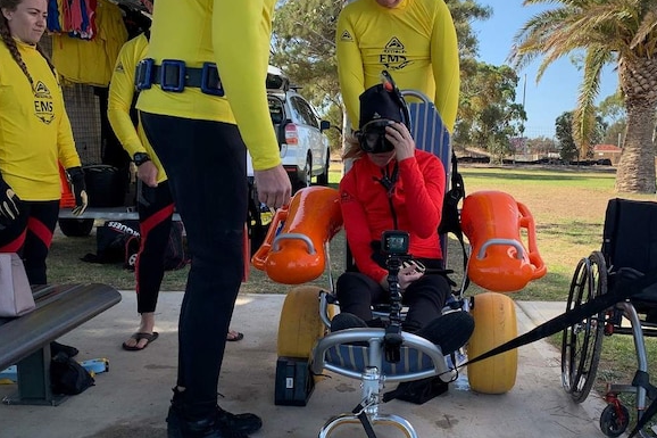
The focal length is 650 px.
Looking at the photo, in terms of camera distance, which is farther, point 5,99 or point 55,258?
point 55,258

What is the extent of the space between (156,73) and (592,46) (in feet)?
61.5

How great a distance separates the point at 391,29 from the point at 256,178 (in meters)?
2.10

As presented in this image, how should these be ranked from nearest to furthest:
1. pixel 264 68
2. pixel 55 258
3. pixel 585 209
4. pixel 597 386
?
pixel 264 68 < pixel 597 386 < pixel 55 258 < pixel 585 209

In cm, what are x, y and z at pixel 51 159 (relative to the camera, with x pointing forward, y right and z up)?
(365, -150, 32)

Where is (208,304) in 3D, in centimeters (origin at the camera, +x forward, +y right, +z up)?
(255, -47, -33)

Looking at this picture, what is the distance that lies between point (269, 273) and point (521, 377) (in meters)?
1.69

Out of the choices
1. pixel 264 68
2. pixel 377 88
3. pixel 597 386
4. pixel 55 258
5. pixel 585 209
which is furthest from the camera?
pixel 585 209

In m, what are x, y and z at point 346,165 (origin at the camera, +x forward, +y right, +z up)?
(3.92, 0.11, 0.32)

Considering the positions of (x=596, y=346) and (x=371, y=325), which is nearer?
(x=371, y=325)

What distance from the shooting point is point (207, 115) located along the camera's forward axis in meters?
2.45

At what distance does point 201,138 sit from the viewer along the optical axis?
2443mm

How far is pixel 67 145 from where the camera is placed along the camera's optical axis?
12.6 ft

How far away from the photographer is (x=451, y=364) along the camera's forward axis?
303 centimetres

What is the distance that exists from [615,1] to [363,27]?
49.7 ft

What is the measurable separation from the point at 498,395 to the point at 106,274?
4416mm

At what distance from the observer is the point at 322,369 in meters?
2.46

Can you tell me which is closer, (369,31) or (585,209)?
(369,31)

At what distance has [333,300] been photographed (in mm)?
3174

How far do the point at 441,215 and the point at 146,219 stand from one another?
70.4 inches

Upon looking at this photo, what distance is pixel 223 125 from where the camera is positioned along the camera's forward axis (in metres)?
2.48

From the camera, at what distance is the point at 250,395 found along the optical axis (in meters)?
3.43

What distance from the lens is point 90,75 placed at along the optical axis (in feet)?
24.5
